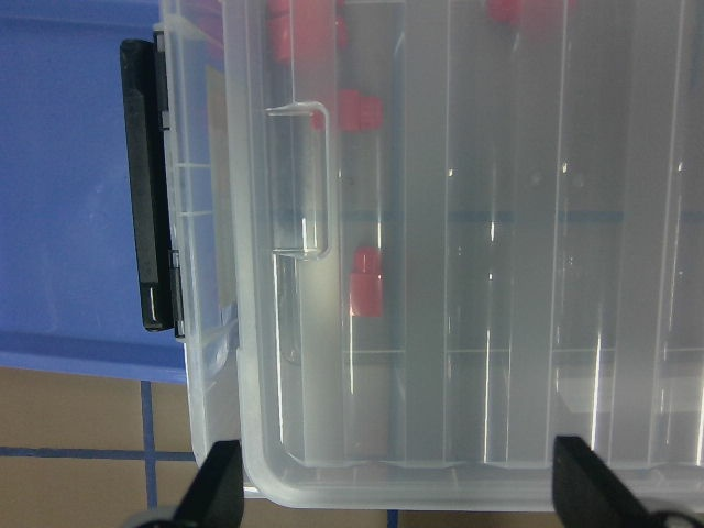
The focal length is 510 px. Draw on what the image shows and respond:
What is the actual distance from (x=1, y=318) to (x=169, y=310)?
0.894ft

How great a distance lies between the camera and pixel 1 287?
0.478 meters

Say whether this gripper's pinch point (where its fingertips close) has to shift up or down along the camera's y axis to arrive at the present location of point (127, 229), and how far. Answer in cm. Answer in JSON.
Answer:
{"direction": "up", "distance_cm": 9.1}

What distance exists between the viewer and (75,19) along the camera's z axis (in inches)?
17.25

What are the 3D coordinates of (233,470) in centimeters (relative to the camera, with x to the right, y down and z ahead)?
(-3.3, 5.5, 13.7)

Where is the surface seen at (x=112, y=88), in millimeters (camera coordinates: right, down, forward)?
(-212, -156, 447)

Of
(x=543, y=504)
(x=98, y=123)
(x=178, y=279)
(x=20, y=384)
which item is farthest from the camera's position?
(x=20, y=384)

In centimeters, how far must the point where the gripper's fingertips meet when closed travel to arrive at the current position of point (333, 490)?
16.0

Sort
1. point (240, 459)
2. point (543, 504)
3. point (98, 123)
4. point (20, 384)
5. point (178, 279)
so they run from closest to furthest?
point (240, 459)
point (543, 504)
point (178, 279)
point (98, 123)
point (20, 384)

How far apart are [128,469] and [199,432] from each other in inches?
10.18

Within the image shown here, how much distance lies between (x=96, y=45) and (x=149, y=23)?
0.051 m

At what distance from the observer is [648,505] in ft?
0.882

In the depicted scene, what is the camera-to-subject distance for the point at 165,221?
0.315 meters

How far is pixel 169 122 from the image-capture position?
0.939ft

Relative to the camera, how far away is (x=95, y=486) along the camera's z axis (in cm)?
51.2

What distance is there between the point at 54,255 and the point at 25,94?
0.145 metres

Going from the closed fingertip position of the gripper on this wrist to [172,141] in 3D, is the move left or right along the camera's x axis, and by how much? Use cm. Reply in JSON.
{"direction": "left", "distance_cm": 11.5}

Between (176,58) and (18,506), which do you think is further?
(18,506)

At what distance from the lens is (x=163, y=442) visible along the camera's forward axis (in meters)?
0.502

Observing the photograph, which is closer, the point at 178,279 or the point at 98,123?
the point at 178,279

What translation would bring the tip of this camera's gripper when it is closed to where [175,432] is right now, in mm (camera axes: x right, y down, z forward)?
(-188, 106, 339)

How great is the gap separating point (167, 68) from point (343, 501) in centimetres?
26.5

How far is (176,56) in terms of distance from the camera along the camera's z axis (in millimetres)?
279

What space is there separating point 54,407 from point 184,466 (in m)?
0.139

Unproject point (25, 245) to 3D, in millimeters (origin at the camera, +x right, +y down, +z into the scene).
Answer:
(-304, -19, 471)

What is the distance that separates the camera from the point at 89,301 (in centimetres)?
47.8

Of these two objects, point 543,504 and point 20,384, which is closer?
point 543,504
